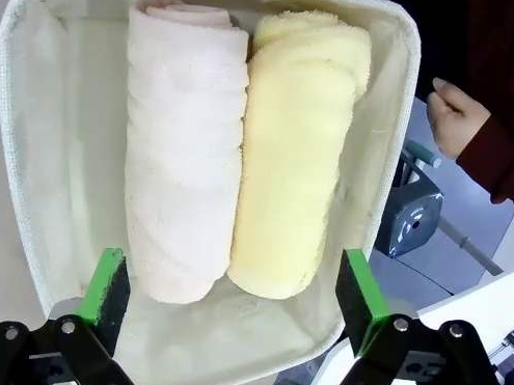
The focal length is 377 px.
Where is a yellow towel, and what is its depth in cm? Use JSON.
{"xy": [296, 161], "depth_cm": 23.6}
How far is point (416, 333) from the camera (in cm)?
9.1
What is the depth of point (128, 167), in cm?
23.8
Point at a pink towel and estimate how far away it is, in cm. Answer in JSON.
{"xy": [182, 161], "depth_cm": 21.7}
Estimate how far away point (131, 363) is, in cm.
26.9
